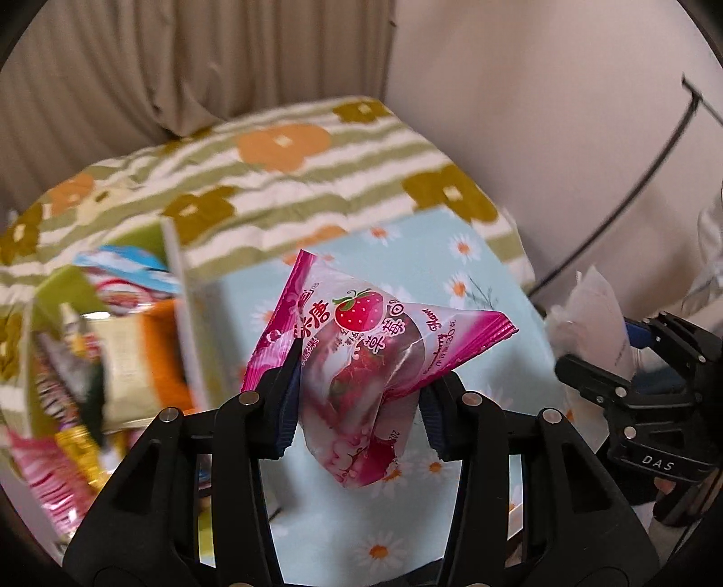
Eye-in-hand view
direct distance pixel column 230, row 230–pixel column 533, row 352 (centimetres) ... 66.6
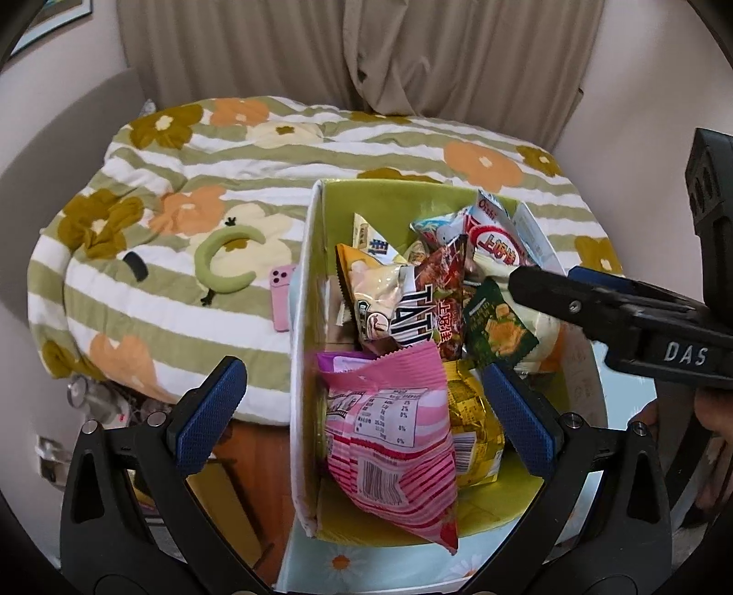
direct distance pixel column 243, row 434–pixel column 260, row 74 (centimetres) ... 137.5
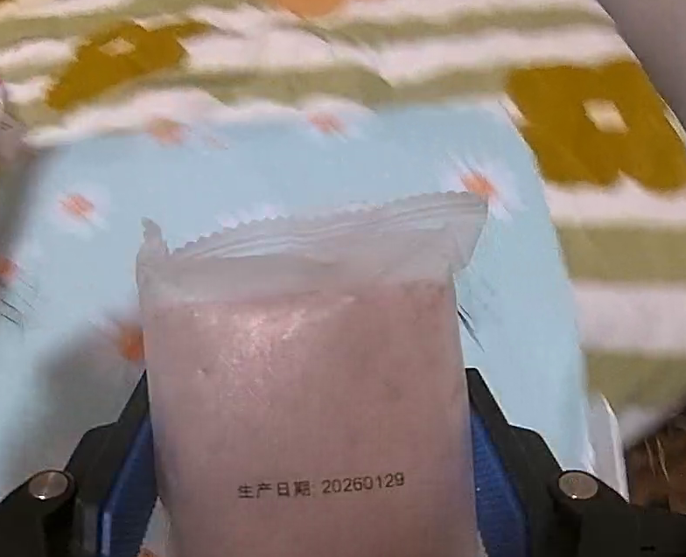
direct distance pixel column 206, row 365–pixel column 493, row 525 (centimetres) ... 6.3
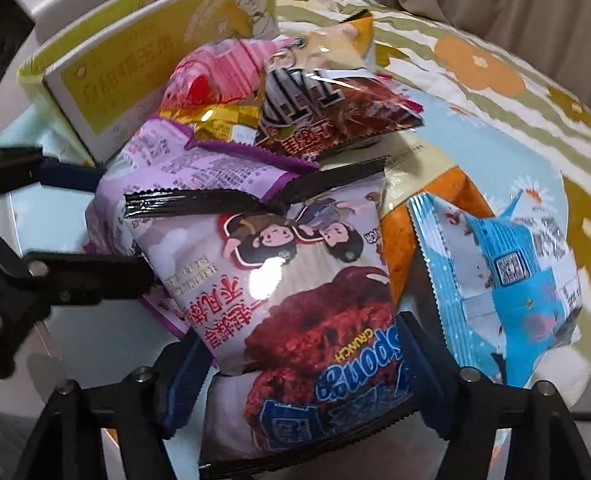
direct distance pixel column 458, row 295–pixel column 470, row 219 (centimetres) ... 3.3
